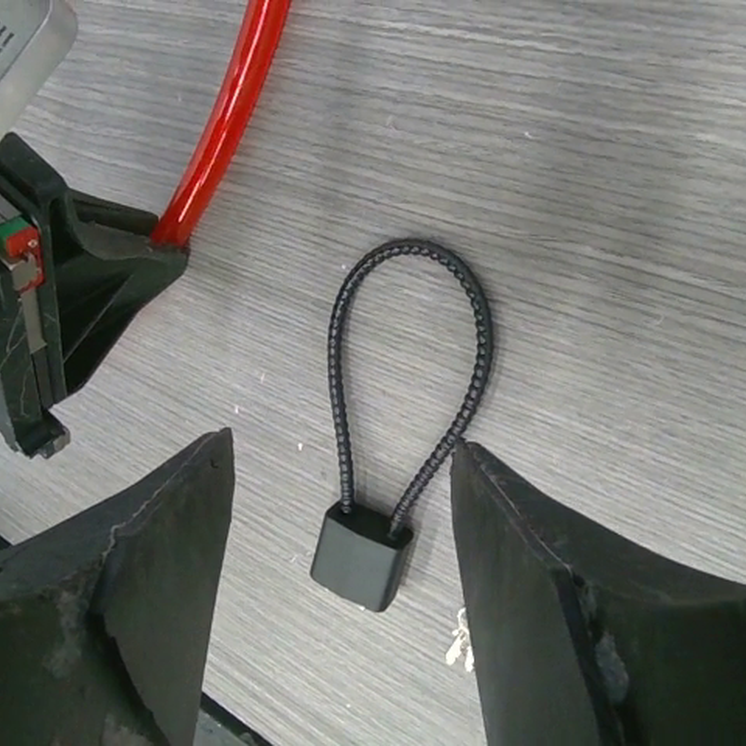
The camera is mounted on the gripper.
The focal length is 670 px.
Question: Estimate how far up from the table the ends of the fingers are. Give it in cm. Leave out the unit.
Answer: 9.3

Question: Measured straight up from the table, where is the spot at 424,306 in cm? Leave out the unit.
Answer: 0.0

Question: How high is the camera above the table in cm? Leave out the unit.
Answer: 20.8

